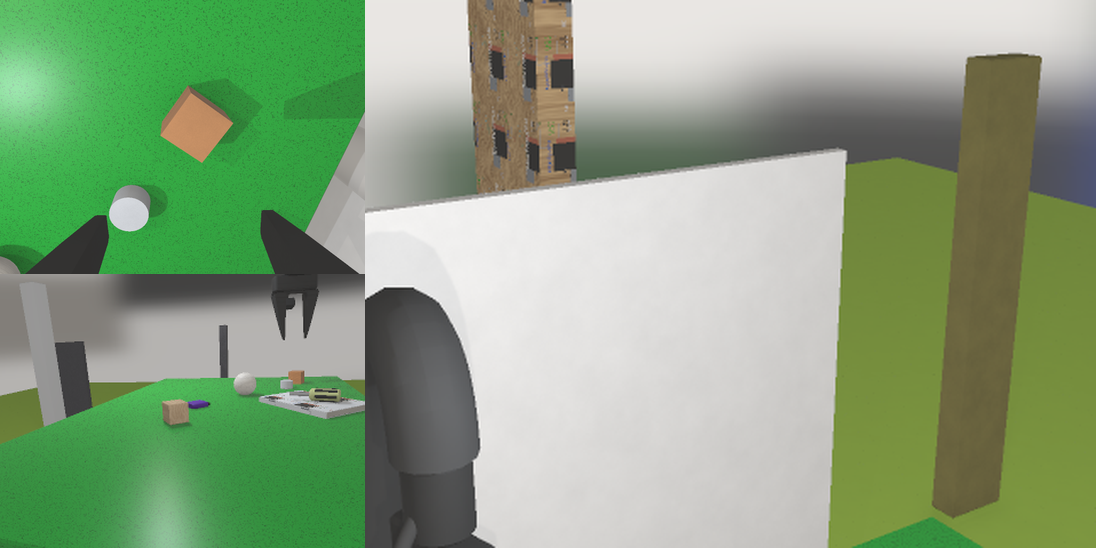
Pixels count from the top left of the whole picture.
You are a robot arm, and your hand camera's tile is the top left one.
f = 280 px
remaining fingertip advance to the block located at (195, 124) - 0.09 metres
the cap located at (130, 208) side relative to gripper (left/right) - left
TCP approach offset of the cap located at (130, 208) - 0.11 metres
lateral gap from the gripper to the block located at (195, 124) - right by 0.01 metres
